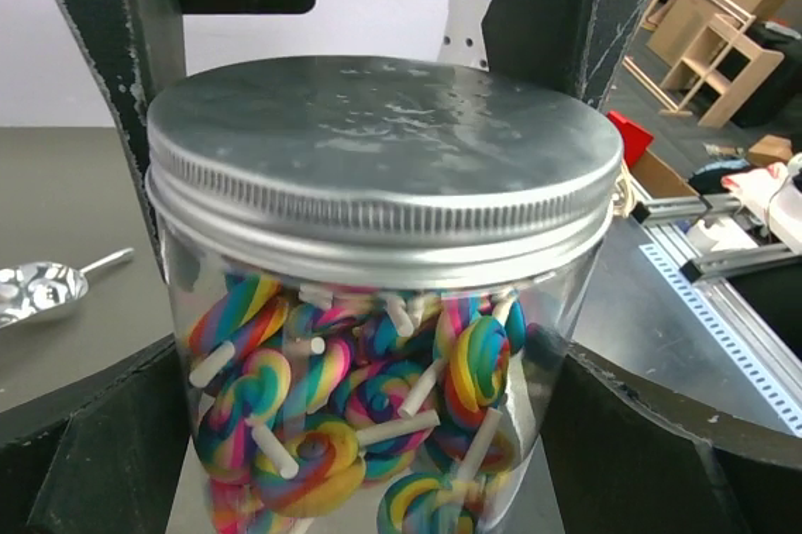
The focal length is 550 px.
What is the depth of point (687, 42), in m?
3.691
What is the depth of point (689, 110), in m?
3.544
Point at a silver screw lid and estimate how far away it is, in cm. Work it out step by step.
Position in the image: (333, 169)
Opposite edges: (153, 159), (613, 185)
Apparent size = √((613 − 153)² + (185 − 159)²) = 461 px
Physical size ≈ 6.8 cm
Depth = focal length × physical size ÷ apparent size = 550 × 6.8 ÷ 461 = 8.1 cm
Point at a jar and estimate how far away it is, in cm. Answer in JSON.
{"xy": [384, 226], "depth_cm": 7.0}
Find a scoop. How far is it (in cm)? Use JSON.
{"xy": [35, 290], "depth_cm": 47.8}
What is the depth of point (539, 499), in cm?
52.1
